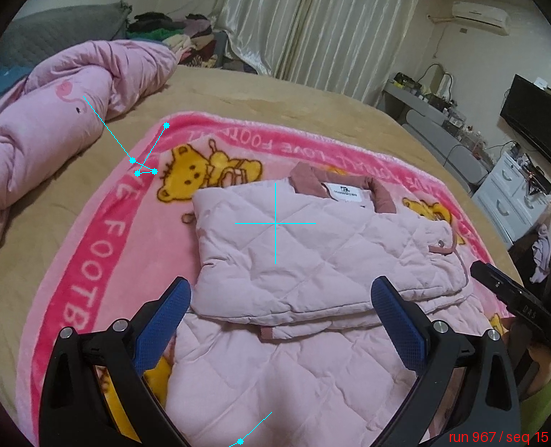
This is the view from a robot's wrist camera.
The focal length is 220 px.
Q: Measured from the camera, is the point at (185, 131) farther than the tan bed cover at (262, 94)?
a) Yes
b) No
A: b
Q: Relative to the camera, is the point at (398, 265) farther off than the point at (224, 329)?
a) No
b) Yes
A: b
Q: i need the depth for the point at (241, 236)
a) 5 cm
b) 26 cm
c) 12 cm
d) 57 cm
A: b
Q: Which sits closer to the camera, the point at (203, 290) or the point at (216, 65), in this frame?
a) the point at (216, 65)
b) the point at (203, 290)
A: b
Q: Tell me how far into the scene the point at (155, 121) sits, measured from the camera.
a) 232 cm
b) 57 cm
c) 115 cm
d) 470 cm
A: b
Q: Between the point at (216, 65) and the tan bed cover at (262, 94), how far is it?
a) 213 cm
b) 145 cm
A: b
